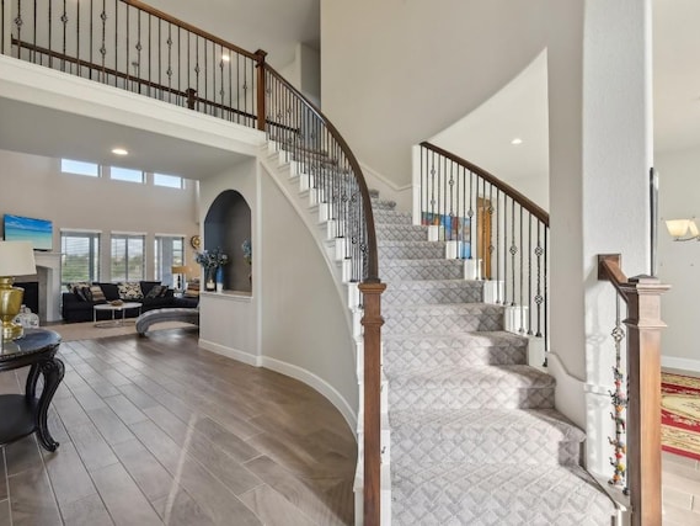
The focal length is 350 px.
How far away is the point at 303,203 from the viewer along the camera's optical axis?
12.1ft

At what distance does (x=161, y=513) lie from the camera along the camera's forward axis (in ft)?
5.89

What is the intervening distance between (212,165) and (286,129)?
4.24 feet

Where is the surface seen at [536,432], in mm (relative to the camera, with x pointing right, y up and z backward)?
(1091, -990, -2034)

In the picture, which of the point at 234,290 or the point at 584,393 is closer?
the point at 584,393

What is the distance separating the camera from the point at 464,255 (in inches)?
150

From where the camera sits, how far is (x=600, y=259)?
80.2 inches

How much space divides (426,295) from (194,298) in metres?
7.79

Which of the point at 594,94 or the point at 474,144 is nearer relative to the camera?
the point at 594,94

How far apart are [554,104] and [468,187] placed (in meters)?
2.78

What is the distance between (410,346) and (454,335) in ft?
1.32

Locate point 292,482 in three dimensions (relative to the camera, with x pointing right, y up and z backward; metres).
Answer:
(-0.34, -1.29, -2.05)

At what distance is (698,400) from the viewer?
141 inches

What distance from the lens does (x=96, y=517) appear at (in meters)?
1.76

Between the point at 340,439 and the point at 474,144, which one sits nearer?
the point at 340,439

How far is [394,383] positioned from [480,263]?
1.85 metres

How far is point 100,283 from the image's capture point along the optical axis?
917 cm

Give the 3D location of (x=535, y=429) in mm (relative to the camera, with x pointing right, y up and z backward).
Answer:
(1086, -971, -2038)

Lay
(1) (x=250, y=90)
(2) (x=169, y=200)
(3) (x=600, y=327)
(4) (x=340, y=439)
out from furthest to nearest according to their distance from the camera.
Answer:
(2) (x=169, y=200) > (1) (x=250, y=90) > (4) (x=340, y=439) > (3) (x=600, y=327)

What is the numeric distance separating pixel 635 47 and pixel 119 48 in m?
8.42

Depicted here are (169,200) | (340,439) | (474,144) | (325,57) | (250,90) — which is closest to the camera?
(340,439)

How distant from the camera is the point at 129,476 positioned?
2095mm

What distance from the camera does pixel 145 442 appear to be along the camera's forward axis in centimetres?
248
